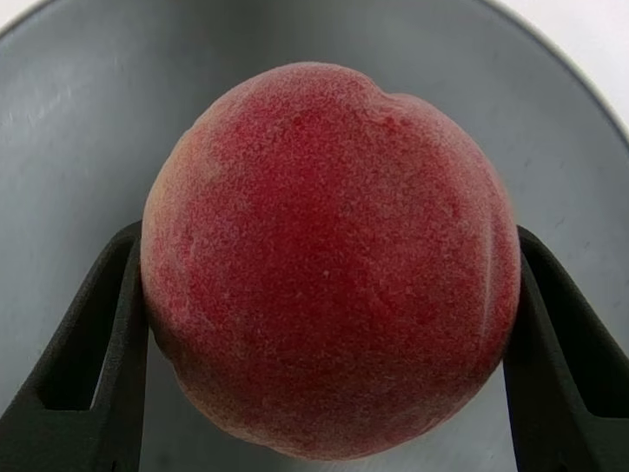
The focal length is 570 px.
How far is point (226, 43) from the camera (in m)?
0.178
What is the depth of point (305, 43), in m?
0.177
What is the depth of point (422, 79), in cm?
17.5
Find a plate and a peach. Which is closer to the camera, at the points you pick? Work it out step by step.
Plate: at (52, 125), depth ≈ 17.3 cm
Peach: at (330, 238), depth ≈ 9.1 cm
Compare the depths: 9.1 < 17.3
Closer to the camera: peach
